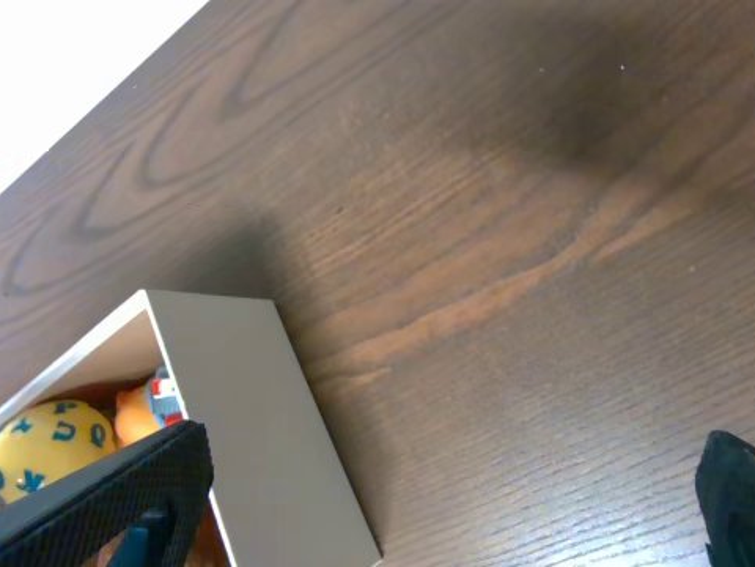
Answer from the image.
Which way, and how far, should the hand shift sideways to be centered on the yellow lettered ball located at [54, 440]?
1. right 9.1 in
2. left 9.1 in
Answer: 2
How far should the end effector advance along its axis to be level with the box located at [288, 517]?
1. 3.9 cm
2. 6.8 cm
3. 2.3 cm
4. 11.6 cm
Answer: 4
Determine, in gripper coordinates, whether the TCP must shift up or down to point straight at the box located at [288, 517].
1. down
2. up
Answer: 1
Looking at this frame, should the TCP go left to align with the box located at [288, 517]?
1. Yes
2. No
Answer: 1
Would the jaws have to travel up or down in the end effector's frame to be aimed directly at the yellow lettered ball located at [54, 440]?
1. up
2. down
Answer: 2
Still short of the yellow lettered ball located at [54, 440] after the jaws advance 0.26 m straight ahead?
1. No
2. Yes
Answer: 1
